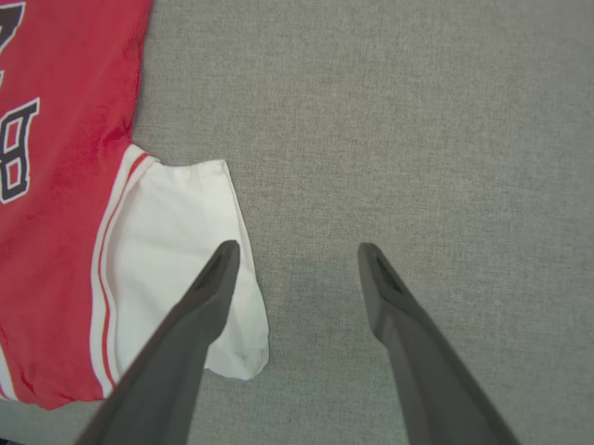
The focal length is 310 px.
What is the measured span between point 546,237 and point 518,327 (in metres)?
0.055

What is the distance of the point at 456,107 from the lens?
0.184 metres

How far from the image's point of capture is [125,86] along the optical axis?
184 mm

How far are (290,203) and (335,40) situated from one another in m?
0.107

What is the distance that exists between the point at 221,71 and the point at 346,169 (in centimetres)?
10.1

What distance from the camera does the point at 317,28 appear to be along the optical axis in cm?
19.0

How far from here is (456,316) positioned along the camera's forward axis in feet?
0.582

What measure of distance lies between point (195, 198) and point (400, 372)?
14.4cm

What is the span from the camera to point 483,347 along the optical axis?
0.175m

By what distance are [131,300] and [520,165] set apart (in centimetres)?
24.7

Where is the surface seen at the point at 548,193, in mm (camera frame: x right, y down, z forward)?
(149, -17, 180)

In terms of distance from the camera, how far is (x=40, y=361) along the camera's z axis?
18.1 cm

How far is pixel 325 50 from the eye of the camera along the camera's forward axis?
0.188 meters

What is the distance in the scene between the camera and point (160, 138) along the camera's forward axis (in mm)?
187

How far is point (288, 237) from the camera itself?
18.1cm

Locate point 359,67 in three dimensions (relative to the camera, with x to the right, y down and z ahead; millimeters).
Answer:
(38, -96, 187)

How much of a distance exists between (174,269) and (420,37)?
207 millimetres

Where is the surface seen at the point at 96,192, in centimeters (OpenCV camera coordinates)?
(-12.3, -1.8, 18.0)
